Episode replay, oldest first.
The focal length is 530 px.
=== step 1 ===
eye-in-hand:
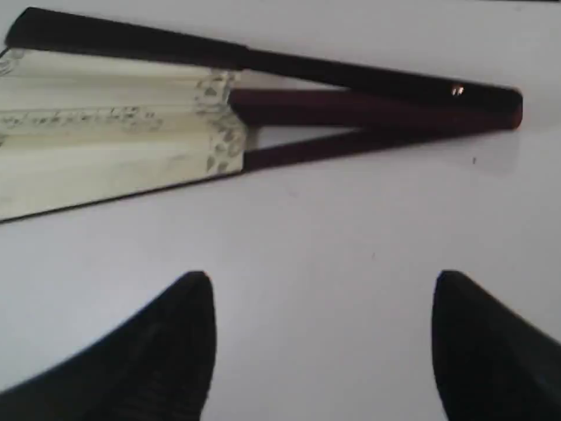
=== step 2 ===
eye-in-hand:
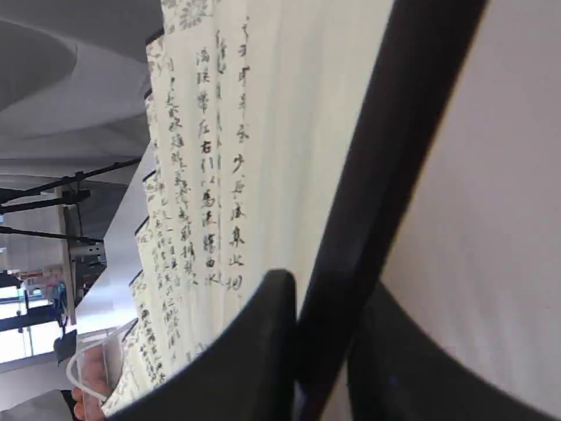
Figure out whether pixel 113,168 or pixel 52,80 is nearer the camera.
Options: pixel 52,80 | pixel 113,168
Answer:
pixel 52,80
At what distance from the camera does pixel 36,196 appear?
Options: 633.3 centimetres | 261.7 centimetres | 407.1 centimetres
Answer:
261.7 centimetres
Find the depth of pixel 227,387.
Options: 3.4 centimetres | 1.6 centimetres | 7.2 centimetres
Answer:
7.2 centimetres
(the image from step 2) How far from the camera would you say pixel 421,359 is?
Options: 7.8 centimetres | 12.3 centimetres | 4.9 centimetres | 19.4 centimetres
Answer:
7.8 centimetres
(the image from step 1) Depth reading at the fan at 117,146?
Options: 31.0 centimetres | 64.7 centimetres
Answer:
31.0 centimetres
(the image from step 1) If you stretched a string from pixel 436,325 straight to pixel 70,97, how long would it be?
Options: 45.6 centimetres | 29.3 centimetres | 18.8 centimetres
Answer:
29.3 centimetres
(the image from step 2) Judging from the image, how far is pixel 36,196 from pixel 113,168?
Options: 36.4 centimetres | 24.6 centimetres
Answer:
36.4 centimetres
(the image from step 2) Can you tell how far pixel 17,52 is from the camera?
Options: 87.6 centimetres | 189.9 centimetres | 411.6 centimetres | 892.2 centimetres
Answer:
189.9 centimetres
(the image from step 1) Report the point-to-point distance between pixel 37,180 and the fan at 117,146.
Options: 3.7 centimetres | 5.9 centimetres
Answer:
5.9 centimetres
